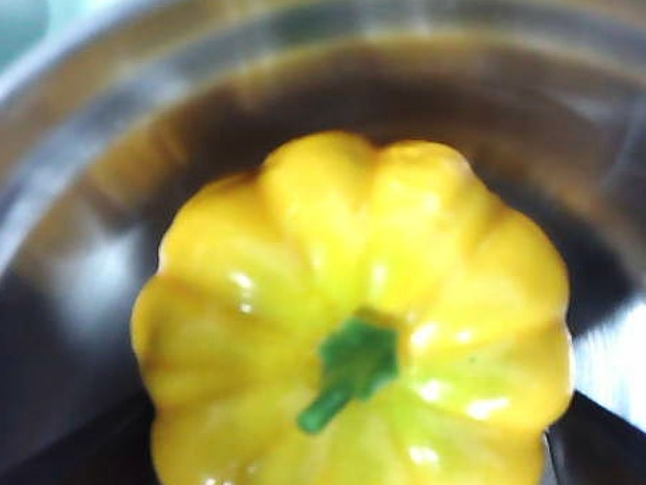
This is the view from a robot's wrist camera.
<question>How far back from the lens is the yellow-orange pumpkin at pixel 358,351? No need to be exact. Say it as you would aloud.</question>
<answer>Ten centimetres</answer>
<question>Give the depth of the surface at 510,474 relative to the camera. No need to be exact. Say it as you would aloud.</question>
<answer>Ten centimetres</answer>
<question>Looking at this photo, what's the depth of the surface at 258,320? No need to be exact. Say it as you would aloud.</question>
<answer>Ten centimetres</answer>
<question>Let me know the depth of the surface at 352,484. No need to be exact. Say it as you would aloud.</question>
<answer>Ten centimetres</answer>
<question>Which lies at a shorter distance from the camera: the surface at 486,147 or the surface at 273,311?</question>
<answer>The surface at 273,311</answer>
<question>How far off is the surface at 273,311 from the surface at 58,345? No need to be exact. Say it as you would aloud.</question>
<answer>Five centimetres</answer>
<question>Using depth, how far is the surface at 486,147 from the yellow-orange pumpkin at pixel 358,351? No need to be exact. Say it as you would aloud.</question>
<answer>Six centimetres</answer>
